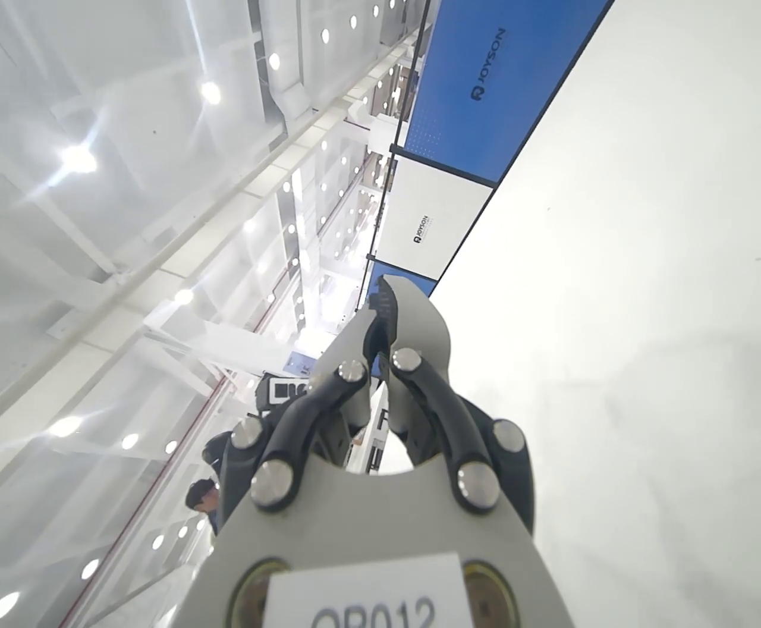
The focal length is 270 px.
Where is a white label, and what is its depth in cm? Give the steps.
Location: (408, 592)
Endpoints: (268, 590), (465, 590)
Span in pixels = 465 - 268 = 197 px
Real span: about 3.4 cm
Distance = focal length * real span / span in pixels = 270 * 3.4 / 197 = 4.7 cm
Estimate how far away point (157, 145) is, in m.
3.61
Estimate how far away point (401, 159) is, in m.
2.33
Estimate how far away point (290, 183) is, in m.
5.71
